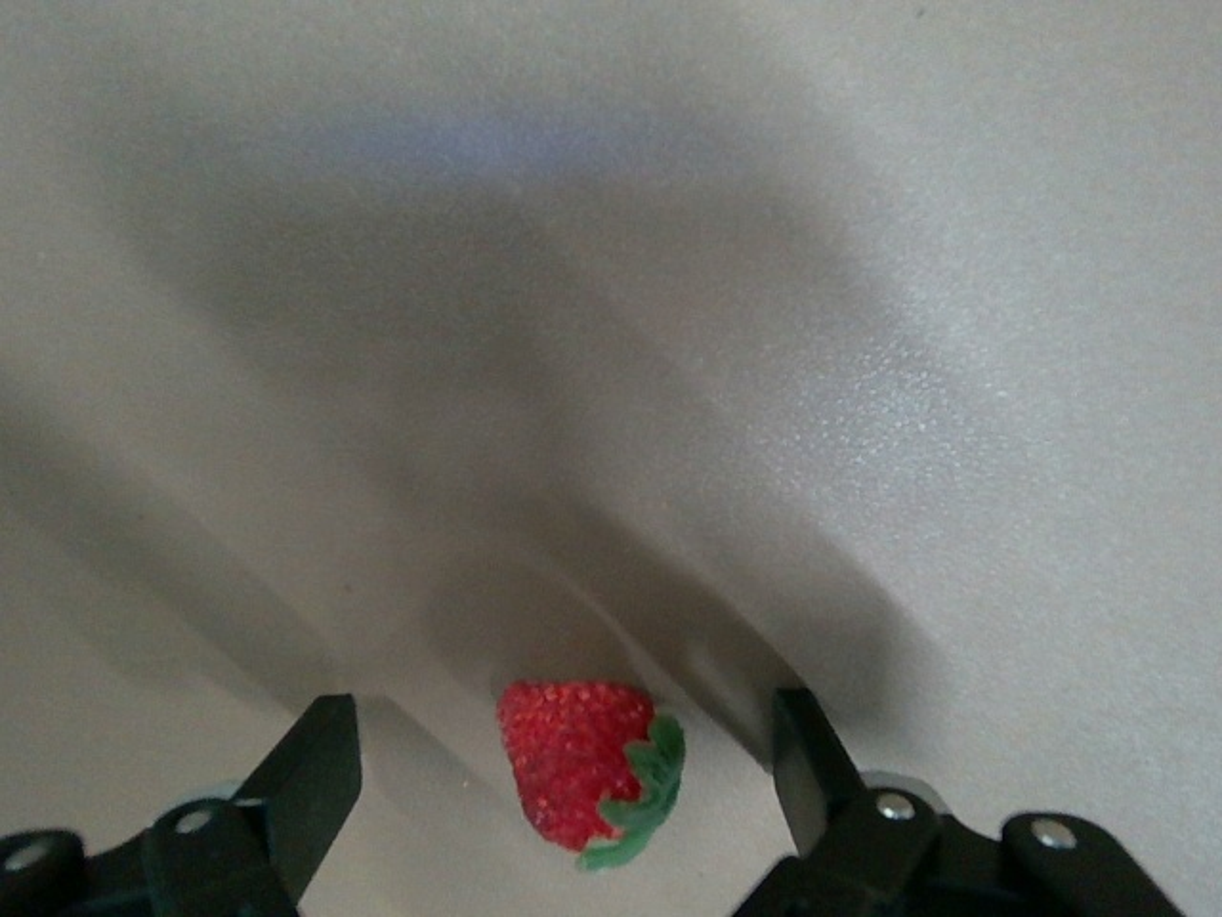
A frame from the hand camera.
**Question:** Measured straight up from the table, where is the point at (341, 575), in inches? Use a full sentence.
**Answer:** Relative to the table, the height of the point at (341, 575) is 0.0 inches.

